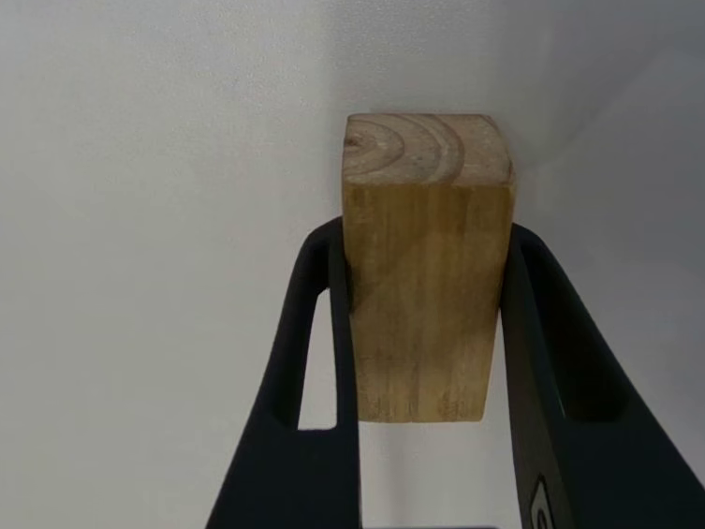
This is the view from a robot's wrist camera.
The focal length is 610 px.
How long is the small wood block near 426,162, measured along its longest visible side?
approx. 6.4 cm
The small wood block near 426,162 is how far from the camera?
approx. 10.5 cm
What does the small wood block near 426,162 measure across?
approx. 2.7 cm
